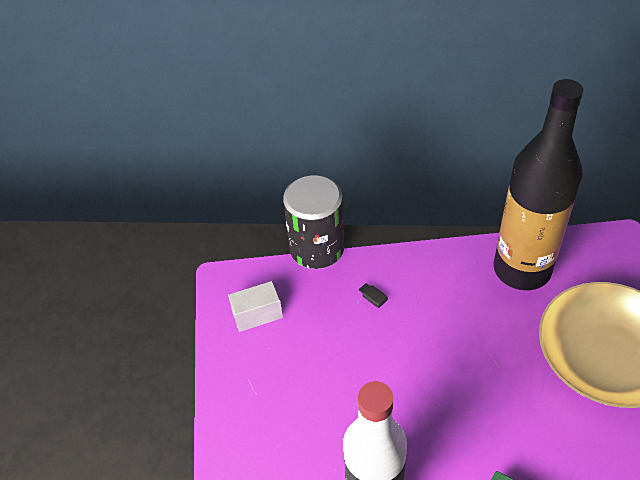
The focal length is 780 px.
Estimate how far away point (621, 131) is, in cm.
133.6
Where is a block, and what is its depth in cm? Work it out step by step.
Pixel: (255, 306)
Opposite edges: (233, 313), (278, 298)
Apparent size = √((278 − 233)² + (313 − 298)²) = 47 px
Physical size ≈ 5.7 cm
Distance = focal length × physical size / apparent size = 780 × 5.7 / 47 = 94.6 cm
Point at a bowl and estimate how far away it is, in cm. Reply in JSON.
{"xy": [595, 341], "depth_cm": 94.9}
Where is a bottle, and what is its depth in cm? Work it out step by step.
Pixel: (541, 195)
Opposite edges: (511, 176), (576, 192)
Apparent size = √((576 − 511)² + (192 − 176)²) = 67 px
Physical size ≈ 7.3 cm
Distance = focal length × physical size / apparent size = 780 × 7.3 / 67 = 85.0 cm
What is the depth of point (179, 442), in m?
0.898
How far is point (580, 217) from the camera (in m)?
1.513
